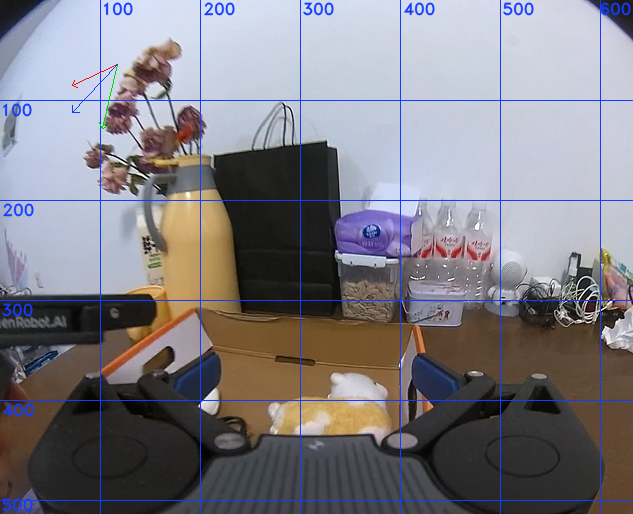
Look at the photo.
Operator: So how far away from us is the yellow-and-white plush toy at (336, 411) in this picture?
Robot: Depth: 22.6 cm.
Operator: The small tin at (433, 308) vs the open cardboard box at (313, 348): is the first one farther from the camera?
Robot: yes
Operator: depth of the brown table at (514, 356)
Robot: 38.3 cm from the camera.
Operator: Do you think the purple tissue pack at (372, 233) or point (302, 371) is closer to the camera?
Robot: Point (302, 371) is nearer the lens.
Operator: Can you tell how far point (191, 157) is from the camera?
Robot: Maybe 43.0 cm.
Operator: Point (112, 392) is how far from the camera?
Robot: Around 6.7 cm.
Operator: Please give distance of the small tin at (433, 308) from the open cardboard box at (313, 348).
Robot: About 23.8 cm.
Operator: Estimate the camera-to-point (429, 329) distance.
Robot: I'd say 49.6 cm.
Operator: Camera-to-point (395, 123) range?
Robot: Point (395, 123) sits about 53.3 cm away.
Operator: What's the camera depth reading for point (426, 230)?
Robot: 55.5 cm, roughly.
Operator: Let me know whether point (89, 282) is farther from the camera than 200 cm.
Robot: no
